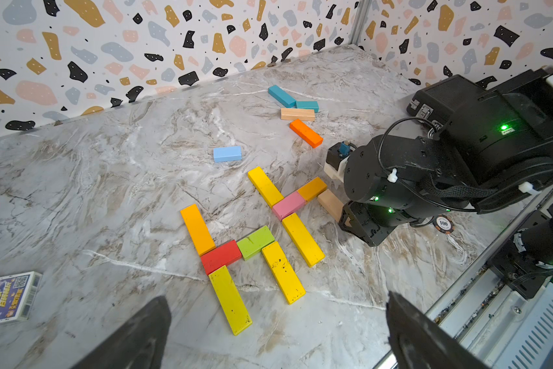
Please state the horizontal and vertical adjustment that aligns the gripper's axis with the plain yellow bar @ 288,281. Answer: 1.7 cm to the right, then 19.3 cm down
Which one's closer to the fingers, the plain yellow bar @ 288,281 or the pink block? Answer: the plain yellow bar
